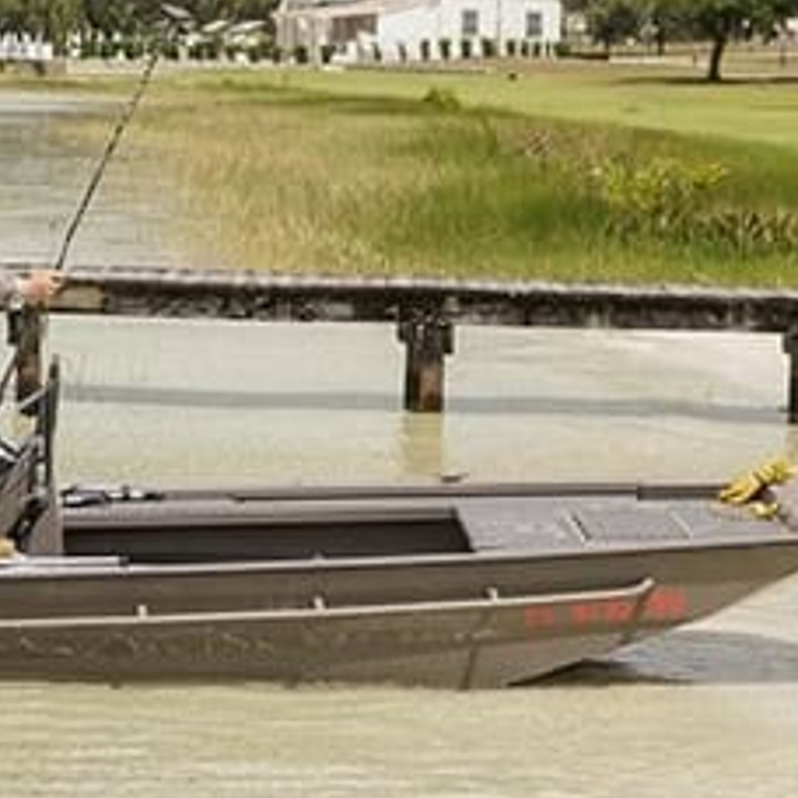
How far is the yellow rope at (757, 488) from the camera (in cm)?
1102.3
